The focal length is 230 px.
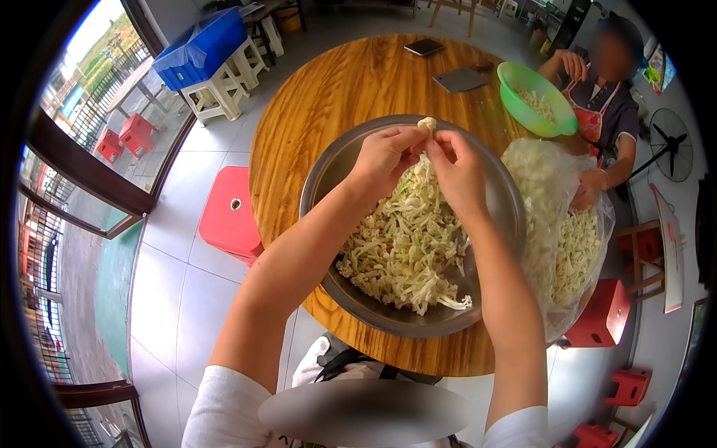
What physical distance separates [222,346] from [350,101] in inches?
22.41

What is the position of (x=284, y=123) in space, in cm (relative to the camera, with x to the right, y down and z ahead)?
(-19.8, -26.5, 49.5)

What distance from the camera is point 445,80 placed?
54.4 cm

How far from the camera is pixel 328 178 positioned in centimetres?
34.0

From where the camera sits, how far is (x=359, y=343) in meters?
0.36

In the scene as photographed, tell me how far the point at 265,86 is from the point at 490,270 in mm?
2071

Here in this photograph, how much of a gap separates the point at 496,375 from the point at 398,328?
0.16m

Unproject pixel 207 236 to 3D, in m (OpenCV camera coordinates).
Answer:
(-0.915, 0.036, 1.107)

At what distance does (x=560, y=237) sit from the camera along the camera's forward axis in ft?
1.21

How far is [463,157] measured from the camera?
0.25m

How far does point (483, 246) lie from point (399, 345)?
229 millimetres

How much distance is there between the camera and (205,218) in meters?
1.16

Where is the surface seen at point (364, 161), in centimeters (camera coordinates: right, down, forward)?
(-0.1, -8.4, 26.9)

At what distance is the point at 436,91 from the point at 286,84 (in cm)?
42.9

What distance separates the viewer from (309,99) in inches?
20.37

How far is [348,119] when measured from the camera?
19.45 inches

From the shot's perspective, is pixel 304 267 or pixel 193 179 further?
pixel 193 179

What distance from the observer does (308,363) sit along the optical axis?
1.508 ft

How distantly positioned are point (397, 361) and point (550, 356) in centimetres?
141.1
